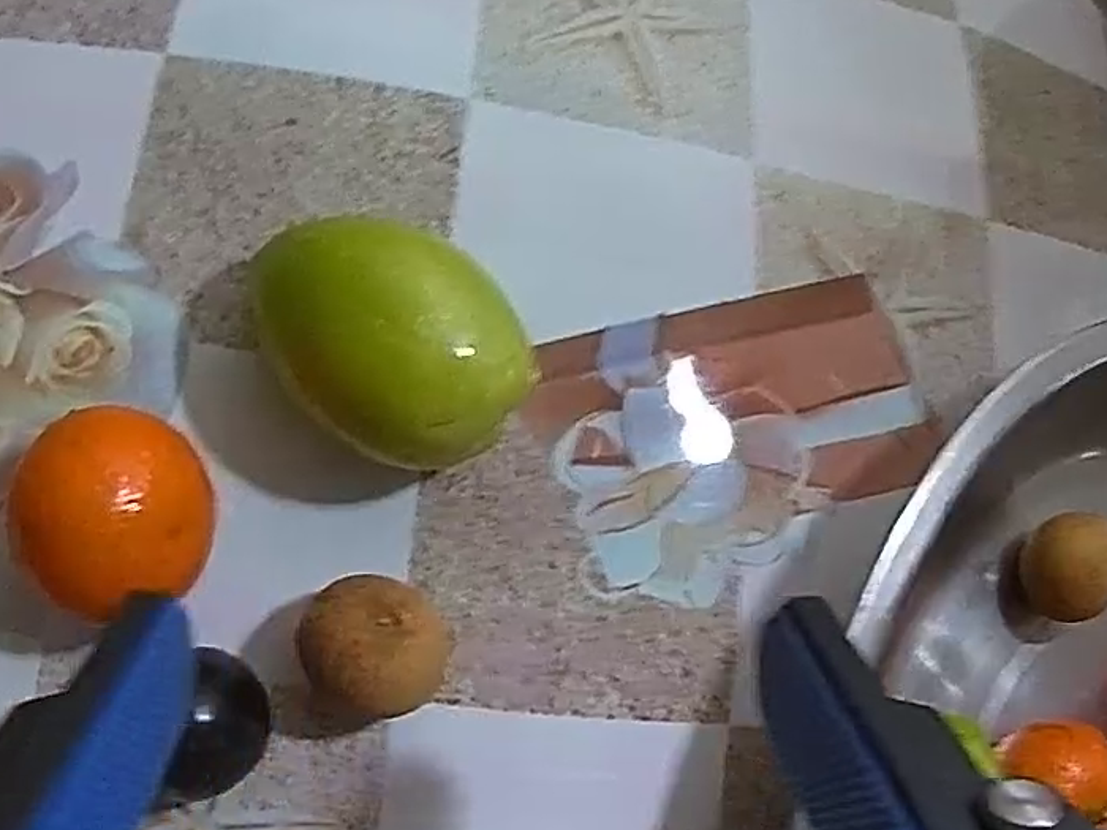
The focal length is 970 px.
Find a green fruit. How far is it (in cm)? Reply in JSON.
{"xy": [383, 326], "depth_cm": 15.4}
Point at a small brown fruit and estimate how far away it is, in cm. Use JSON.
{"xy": [1077, 555], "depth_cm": 17.9}
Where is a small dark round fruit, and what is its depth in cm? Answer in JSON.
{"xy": [215, 754], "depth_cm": 14.4}
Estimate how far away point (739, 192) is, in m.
0.210
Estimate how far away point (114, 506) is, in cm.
14.2
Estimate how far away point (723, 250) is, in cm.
20.6
